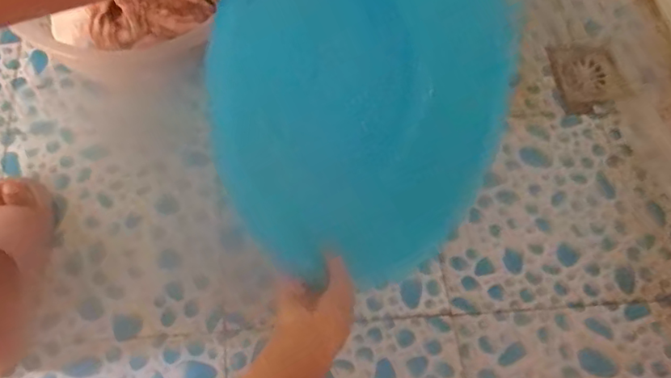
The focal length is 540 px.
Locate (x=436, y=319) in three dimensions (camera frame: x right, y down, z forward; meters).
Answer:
(0.135, 0.176, 0.745)

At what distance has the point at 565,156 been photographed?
2.852ft

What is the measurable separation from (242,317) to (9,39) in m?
0.57

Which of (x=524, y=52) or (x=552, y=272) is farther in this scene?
(x=524, y=52)

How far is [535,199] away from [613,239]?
118 mm

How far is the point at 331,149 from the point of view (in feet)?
2.52

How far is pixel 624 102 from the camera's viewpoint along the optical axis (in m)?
0.93

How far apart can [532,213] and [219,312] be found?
47.4cm

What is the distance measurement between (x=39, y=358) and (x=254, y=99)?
442 millimetres

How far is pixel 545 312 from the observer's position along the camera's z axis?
77.1 cm

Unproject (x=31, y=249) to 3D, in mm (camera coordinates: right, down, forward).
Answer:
(-396, 79, 669)

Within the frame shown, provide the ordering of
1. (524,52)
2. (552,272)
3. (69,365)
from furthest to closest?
(524,52) > (552,272) > (69,365)

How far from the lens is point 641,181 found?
2.814ft

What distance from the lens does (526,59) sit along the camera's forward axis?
0.95 metres

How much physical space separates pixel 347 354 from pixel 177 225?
11.38 inches

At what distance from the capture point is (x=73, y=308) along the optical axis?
2.199 feet

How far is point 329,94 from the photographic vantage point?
76.0 centimetres

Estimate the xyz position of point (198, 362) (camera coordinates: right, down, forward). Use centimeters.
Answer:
(-17.6, 22.2, 67.7)

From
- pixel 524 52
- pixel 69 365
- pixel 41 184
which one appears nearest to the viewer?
pixel 69 365

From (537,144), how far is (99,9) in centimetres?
66.8

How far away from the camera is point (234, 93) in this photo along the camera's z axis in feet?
2.51

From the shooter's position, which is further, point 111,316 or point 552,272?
point 552,272
